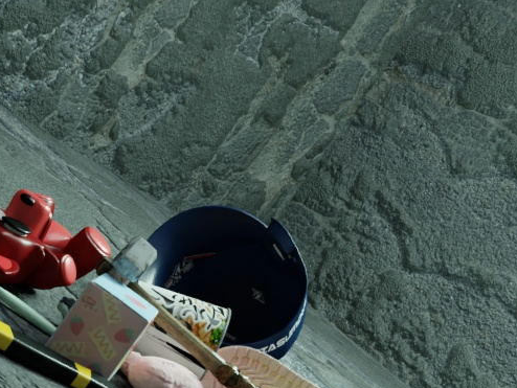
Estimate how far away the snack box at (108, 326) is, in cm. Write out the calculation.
Opposite edges: (130, 288), (76, 363)
Actual span: about 10.1 cm
Span in the image = sqrt((130 - 76)^2 + (363 - 288)^2) = 92 px
Focal length: about 960 px
Depth = focal length * actual span / span in the image = 960 * 10.1 / 92 = 105.4 cm
